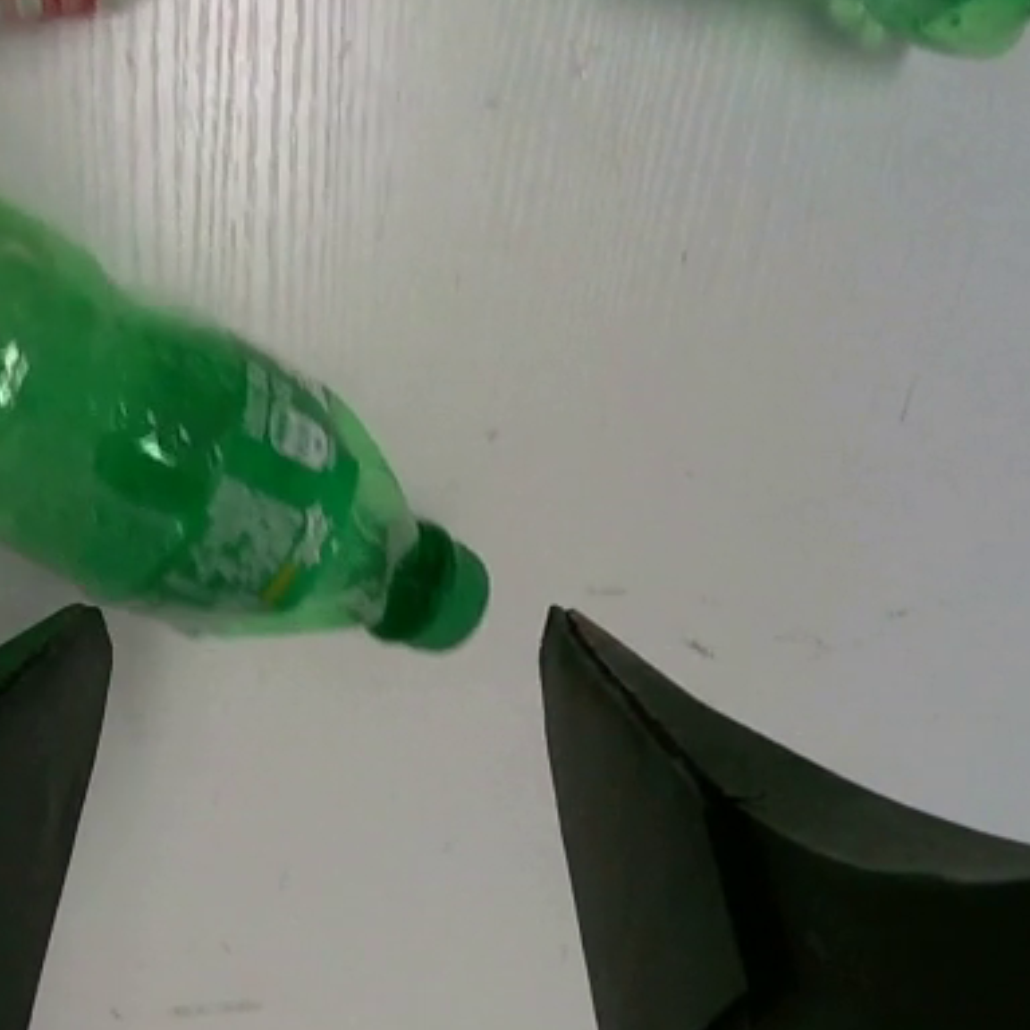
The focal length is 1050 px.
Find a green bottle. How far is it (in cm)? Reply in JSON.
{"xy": [9, 403], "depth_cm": 18.1}
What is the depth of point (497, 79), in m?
0.244
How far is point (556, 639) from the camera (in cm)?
14.2
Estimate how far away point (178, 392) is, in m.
0.194
